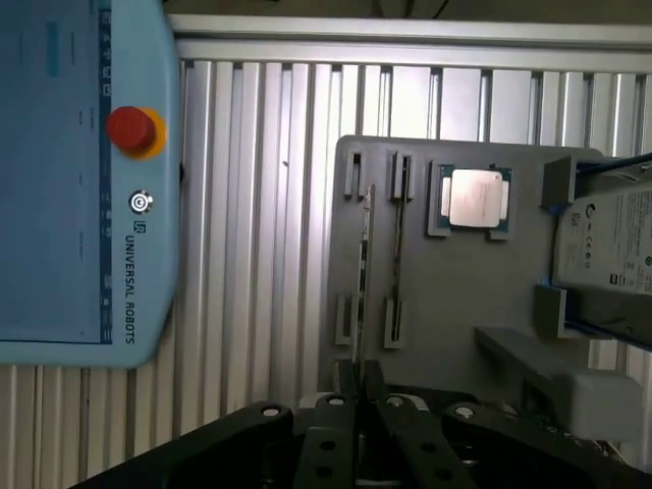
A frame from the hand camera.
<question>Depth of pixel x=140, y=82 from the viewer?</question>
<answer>28.4 cm</answer>
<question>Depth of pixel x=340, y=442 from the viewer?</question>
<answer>8.6 cm</answer>
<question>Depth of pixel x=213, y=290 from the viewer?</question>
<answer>32.9 cm</answer>
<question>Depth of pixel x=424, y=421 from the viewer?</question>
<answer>9.8 cm</answer>
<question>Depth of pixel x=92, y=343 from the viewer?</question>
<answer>29.6 cm</answer>
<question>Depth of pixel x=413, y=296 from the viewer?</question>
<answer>31.4 cm</answer>
